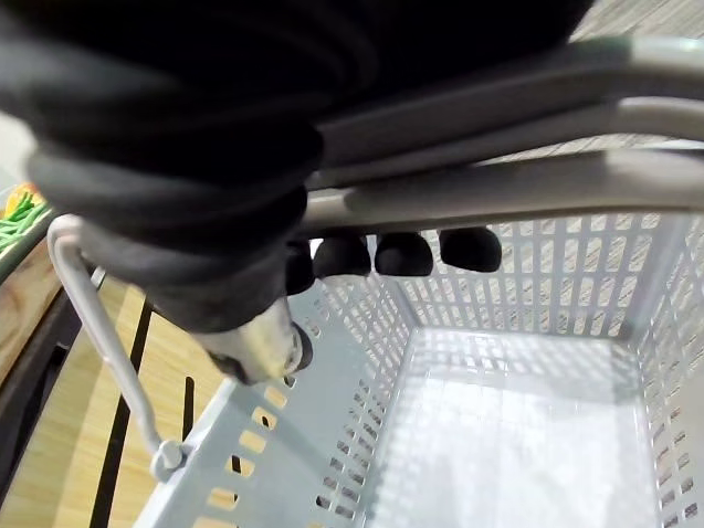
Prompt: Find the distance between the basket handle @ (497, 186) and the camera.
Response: 7.0cm

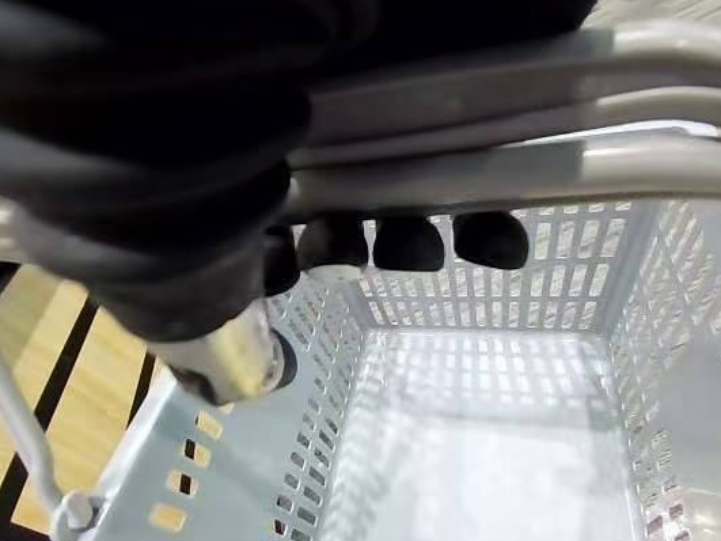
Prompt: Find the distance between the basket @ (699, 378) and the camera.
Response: 20.3cm

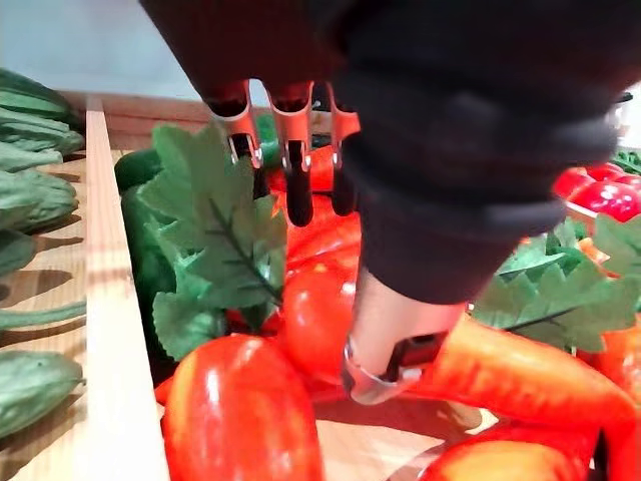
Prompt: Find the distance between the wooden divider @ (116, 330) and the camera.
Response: 10.6cm

